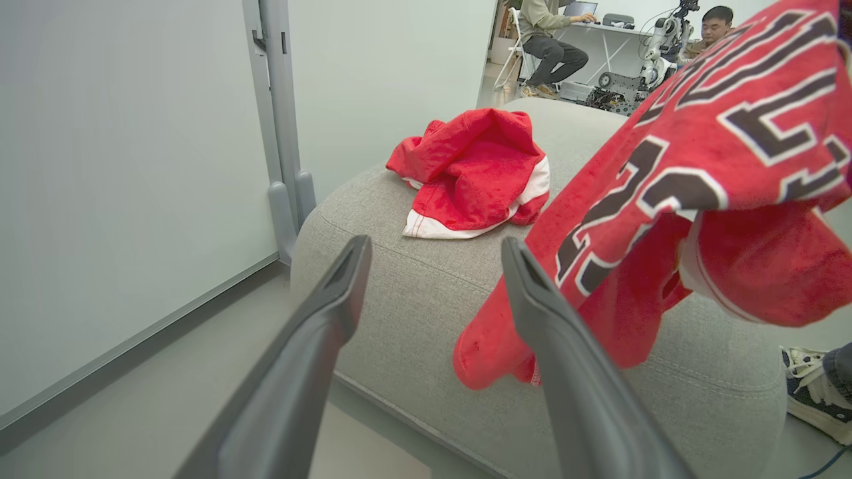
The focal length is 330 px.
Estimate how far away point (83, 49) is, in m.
0.335
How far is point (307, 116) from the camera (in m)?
0.655
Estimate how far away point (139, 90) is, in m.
0.398
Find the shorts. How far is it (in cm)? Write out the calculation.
Pixel: (476, 173)
Opposite edges: (455, 118), (483, 232)
Apparent span = √((483 − 455)² + (232 − 118)²) = 117 px
Actual span ≈ 12.3 cm
Distance = focal length × actual span ÷ apparent span = 330 × 12.3 ÷ 117 = 34.7 cm
